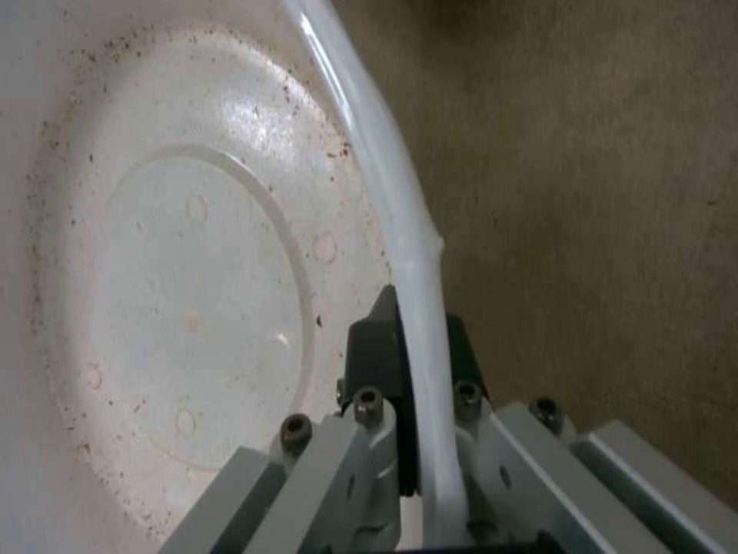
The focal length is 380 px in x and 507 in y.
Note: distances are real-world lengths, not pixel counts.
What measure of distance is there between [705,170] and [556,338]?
0.289 metres

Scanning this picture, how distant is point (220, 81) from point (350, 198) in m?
0.069

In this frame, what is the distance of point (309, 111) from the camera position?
156 millimetres

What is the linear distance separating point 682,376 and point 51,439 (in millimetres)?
808

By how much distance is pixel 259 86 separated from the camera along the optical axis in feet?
0.522

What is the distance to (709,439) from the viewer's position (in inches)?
24.60

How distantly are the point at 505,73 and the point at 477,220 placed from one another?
0.192 metres

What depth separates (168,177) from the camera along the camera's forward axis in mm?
169

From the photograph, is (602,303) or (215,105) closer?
(215,105)

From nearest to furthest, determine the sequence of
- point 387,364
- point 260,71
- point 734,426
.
1. point 387,364
2. point 260,71
3. point 734,426

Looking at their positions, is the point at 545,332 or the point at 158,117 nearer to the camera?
the point at 158,117

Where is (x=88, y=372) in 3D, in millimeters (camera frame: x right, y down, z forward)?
(-141, 36, 186)

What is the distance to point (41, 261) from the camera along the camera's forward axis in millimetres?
181

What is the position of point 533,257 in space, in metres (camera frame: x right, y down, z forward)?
(0.292, -0.024, 0.663)

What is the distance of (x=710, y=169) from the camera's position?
561 mm

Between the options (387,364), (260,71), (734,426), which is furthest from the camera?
(734,426)

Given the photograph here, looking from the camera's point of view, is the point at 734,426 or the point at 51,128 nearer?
the point at 51,128

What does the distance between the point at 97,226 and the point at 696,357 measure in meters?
0.801

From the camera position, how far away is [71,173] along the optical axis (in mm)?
177

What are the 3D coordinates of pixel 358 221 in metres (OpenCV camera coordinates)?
(-0.004, -0.017, 0.155)

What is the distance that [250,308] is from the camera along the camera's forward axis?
16.7cm

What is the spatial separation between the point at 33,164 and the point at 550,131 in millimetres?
661

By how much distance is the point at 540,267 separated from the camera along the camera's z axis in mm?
661
